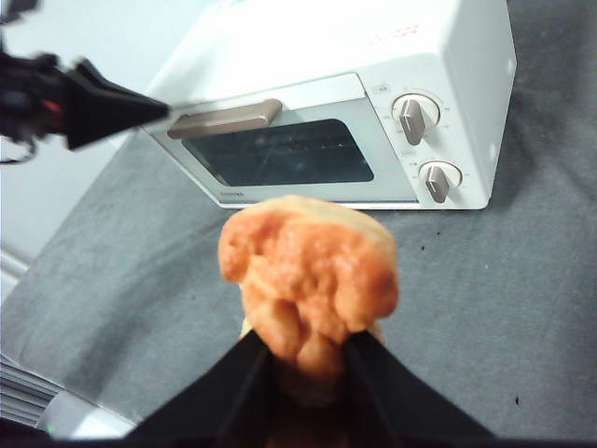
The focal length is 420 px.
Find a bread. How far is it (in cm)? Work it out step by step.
Position in the image: (312, 261)
Endpoints: (250, 324), (394, 249)
Apparent size = √((394 − 250)² + (324 − 249)²) = 162 px
Actual size ≈ 3.8 cm
Depth = focal length × actual size / apparent size = 420 × 3.8 / 162 = 9.9 cm
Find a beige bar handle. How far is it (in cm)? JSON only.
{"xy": [254, 116], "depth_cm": 36.6}
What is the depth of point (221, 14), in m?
0.525
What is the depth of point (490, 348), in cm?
34.4
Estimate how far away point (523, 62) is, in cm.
51.8
